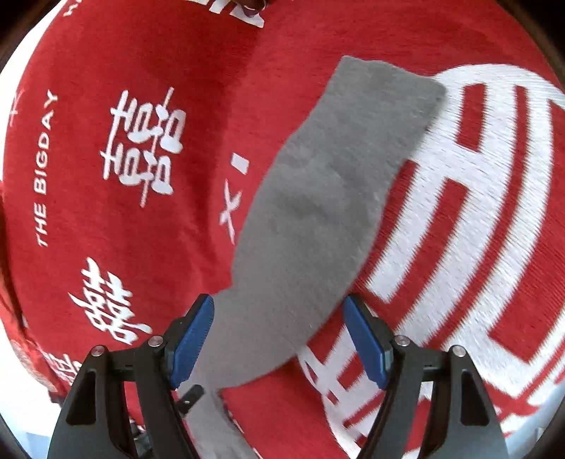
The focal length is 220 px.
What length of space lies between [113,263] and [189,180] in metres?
0.211

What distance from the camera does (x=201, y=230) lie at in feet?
1.064

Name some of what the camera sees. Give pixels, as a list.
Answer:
- red blanket (106, 229)

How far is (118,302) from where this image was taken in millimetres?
331

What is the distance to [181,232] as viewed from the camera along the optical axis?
0.327 metres

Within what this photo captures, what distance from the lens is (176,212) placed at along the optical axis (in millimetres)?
312

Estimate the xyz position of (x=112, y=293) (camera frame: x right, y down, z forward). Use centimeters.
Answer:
(-32.4, 9.6, 32.0)

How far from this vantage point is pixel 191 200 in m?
0.308

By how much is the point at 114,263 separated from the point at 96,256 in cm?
4.3

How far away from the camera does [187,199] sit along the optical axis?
1.005 feet

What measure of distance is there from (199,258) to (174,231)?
6.1 cm

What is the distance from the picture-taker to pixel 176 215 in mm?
313

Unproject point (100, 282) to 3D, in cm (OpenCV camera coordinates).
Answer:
(-34.1, 7.4, 30.3)

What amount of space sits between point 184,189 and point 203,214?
51mm

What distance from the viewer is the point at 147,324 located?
375 mm
